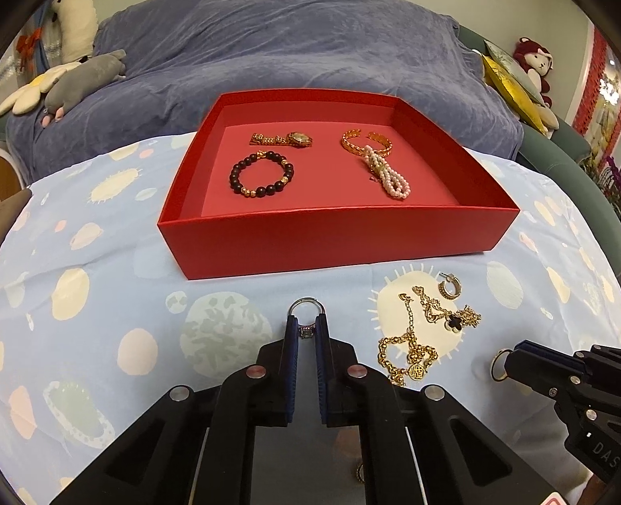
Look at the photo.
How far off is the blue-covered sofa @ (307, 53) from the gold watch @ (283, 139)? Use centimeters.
82.2 centimeters

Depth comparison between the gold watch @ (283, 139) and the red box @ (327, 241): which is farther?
the gold watch

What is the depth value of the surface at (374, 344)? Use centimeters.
12.8 centimeters

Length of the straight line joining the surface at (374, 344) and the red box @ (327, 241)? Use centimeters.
6.3 centimeters

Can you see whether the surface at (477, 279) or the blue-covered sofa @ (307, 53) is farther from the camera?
the blue-covered sofa @ (307, 53)

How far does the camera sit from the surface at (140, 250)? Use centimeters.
15.1 centimeters

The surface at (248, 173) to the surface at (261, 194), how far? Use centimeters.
3.9 centimeters

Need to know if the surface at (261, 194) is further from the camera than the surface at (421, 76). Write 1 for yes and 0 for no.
0

